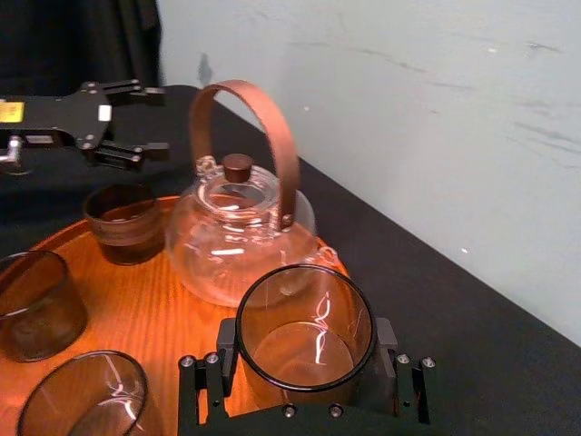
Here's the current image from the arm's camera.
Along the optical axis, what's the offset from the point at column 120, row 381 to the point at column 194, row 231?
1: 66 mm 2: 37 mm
1: 66 mm
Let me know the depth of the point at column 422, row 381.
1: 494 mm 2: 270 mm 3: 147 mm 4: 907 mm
3: 147 mm
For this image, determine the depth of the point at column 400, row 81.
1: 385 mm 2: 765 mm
1: 385 mm
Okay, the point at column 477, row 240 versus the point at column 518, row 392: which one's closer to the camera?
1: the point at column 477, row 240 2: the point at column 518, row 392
2: the point at column 518, row 392
